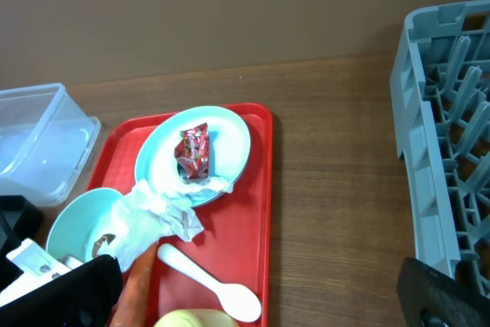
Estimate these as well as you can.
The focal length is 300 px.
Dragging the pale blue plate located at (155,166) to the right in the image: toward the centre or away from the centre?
toward the centre
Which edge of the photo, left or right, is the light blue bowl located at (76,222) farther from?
right
